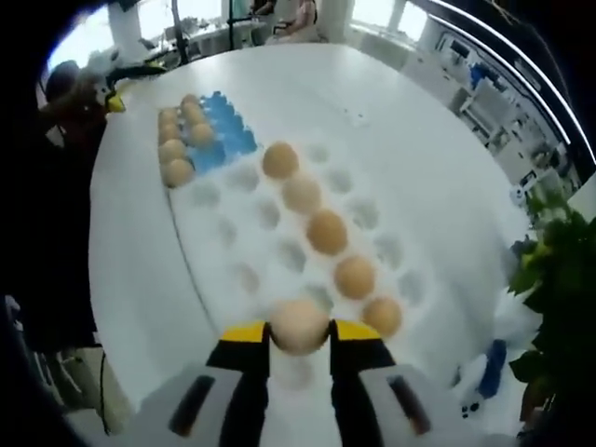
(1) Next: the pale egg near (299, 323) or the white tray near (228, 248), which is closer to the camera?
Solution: the pale egg
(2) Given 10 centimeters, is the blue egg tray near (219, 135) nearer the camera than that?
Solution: nope
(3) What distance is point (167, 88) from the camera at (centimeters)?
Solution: 39.6 centimeters
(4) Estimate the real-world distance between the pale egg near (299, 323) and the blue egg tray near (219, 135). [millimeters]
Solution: 270 millimeters
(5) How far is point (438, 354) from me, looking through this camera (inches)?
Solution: 7.0 inches
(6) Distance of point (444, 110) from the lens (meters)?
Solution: 0.484 meters
